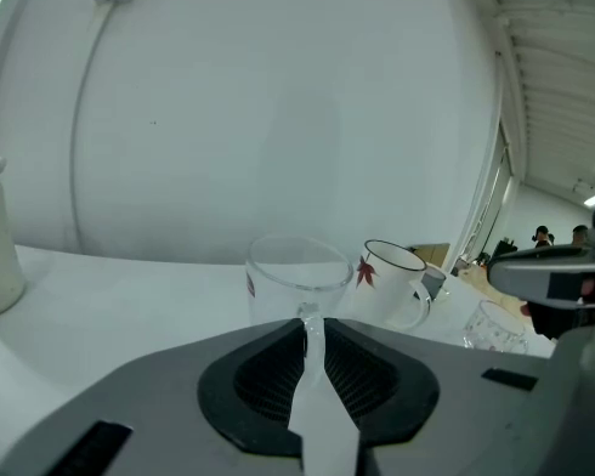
Input: Compared with the spot at pixel 170,344, is the spot at pixel 366,81 closer to the camera?
Output: No
Input: Compared with the spot at pixel 288,173, is the spot at pixel 426,358 closer to the camera?
Output: Yes
Input: Compared with the spot at pixel 202,80, is the spot at pixel 295,107 closer to the camera?
Output: No
Input: Depth estimate for the spot at pixel 466,287, please. In centimeters, please.
Output: 35.3 cm
Input: distance the spot at pixel 202,80 and the spot at pixel 366,81
In centimeters, please.
Output: 38.3 cm
